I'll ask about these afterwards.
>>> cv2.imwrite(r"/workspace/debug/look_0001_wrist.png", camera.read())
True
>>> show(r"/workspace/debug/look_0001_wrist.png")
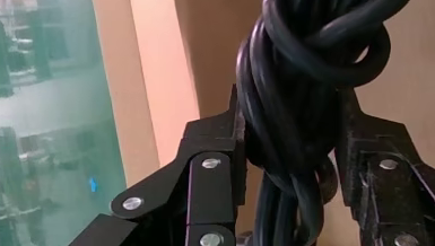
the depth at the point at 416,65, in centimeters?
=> 22.1 cm.
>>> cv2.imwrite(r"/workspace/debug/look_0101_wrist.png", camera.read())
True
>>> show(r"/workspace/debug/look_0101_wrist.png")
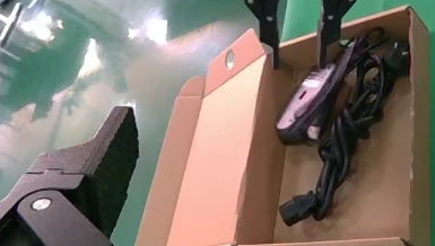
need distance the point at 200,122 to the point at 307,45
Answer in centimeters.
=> 21.7 cm.
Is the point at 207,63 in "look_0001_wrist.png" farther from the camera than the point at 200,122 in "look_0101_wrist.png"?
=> Nope.
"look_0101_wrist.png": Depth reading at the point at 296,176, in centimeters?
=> 54.7 cm.
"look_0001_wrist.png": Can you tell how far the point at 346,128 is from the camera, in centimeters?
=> 14.0 cm.
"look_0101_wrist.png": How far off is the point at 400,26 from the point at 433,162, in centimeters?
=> 14.4 cm.
